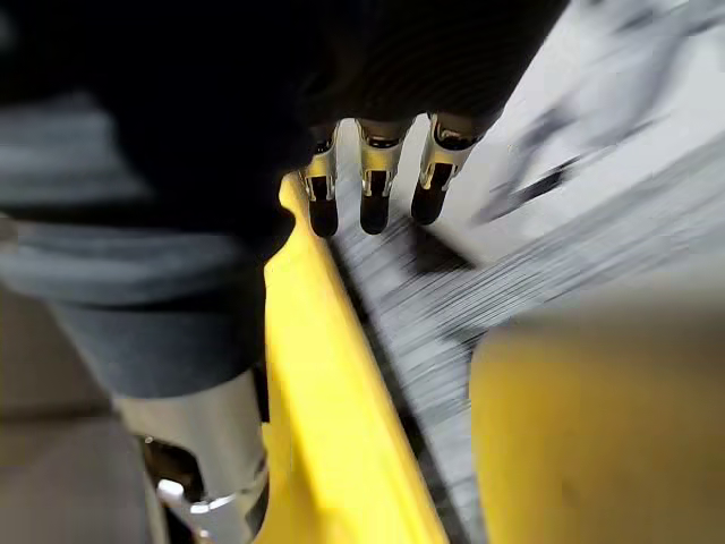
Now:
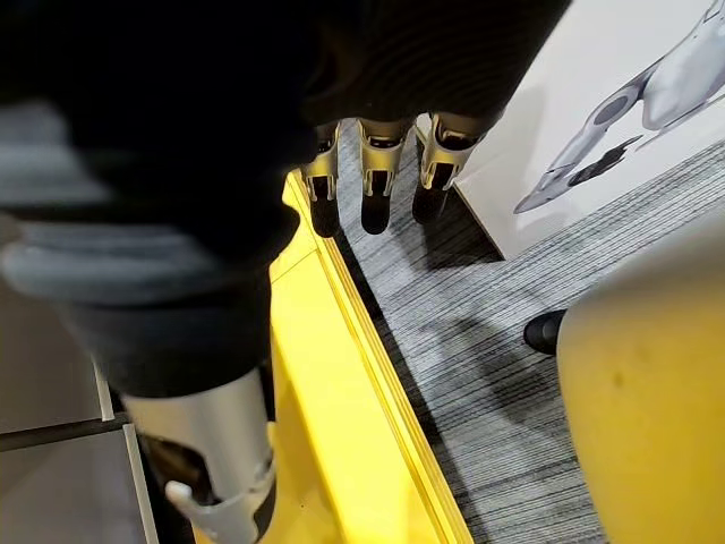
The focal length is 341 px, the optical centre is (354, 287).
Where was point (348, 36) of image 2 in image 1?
on the gripper
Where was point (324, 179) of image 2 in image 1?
on the gripper
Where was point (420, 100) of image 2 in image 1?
on the gripper
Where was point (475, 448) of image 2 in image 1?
[452, 444]
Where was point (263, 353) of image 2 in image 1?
on the gripper
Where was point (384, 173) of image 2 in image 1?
on the gripper
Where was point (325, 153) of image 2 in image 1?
on the gripper
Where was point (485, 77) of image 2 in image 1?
on the gripper
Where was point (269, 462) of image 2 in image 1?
on the gripper
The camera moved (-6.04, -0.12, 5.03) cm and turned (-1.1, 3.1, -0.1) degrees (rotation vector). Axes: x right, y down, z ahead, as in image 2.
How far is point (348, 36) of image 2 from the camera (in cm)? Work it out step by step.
Match in image 1: it moves with the camera, so can't triangulate
Depth: about 4.8 cm
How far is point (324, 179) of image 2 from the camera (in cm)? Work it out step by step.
Match in image 1: it moves with the camera, so can't triangulate
Depth: about 14.3 cm
